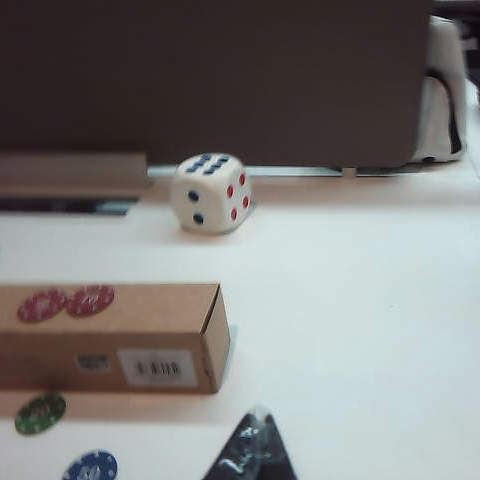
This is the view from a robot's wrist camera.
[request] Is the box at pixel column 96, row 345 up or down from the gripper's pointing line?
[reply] Down.
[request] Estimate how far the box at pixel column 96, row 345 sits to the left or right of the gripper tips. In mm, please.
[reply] 159 mm to the left.
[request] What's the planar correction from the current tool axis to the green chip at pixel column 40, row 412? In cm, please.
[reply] 21.0 cm to the left, 23.9 cm down.
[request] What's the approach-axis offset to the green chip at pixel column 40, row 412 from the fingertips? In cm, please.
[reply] 18.0 cm.
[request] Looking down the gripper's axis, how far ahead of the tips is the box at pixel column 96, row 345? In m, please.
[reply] 0.201 m.
